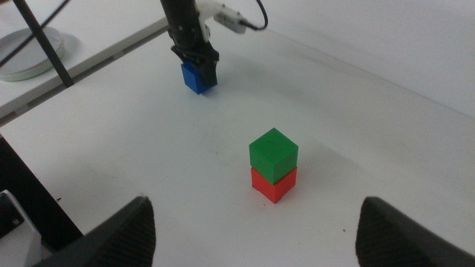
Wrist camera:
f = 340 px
The horizontal offset in the image from the tool tip to the green cube at (272, 149) is 4 centimetres to the right.
Projected onto the approach axis, the distance from the fingertips to the green cube at (272, 149) comes to 33 centimetres.
